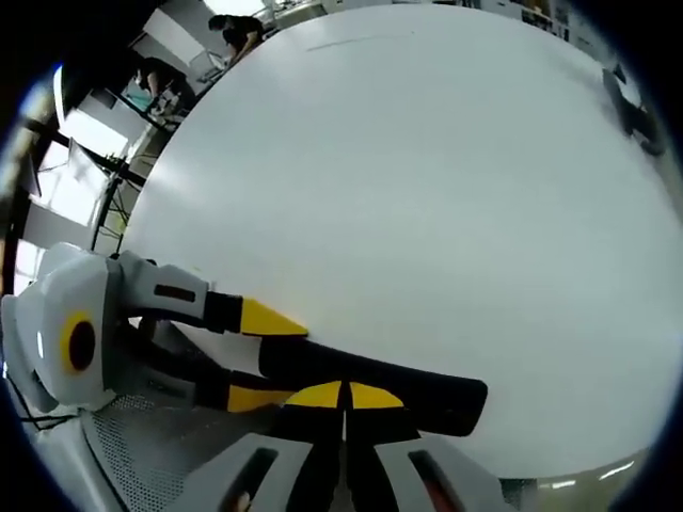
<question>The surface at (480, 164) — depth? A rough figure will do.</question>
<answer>~14 centimetres.</answer>
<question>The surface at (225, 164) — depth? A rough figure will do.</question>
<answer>~25 centimetres.</answer>
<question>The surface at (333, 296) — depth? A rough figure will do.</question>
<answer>~16 centimetres.</answer>
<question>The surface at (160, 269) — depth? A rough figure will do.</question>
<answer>~10 centimetres.</answer>
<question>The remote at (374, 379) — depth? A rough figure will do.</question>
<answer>~12 centimetres.</answer>
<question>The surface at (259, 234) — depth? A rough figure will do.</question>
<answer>~19 centimetres.</answer>
